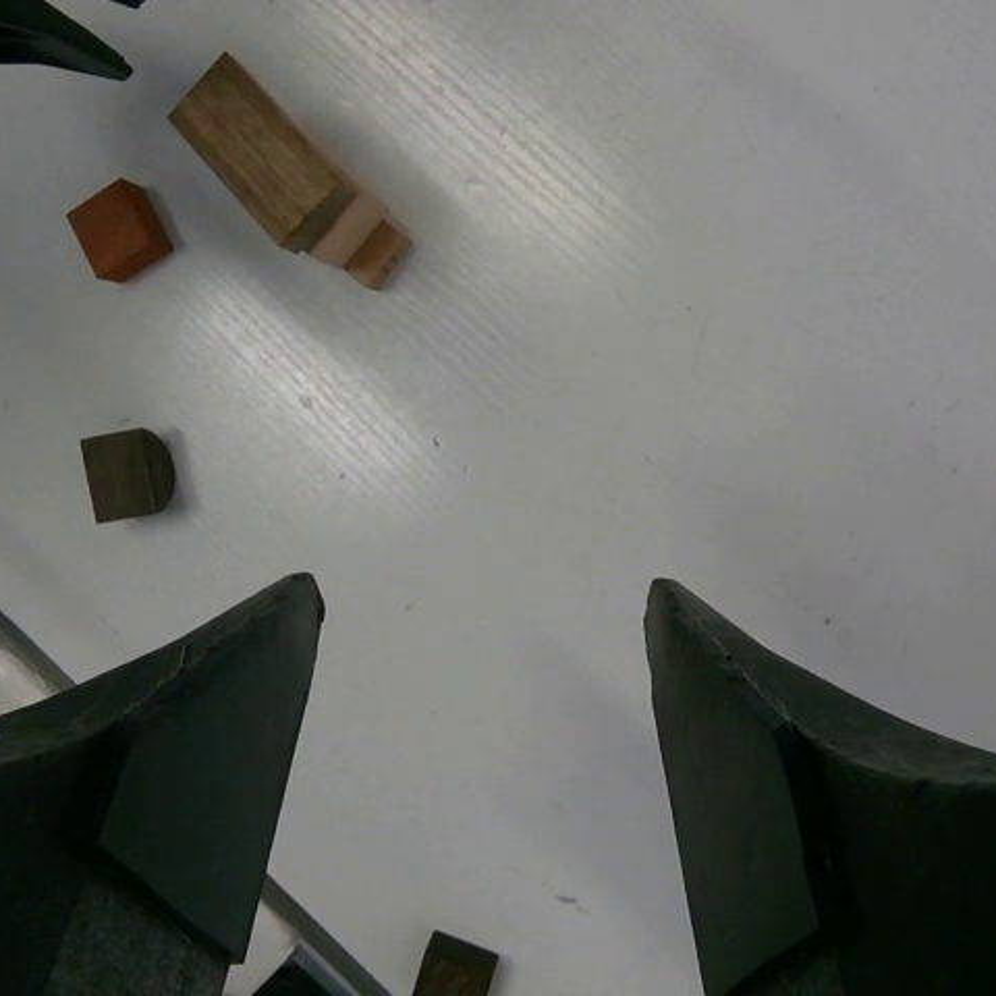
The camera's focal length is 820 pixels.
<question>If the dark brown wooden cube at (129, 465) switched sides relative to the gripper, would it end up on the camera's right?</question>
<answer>yes</answer>
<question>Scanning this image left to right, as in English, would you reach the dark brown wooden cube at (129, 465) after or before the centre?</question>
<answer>before</answer>
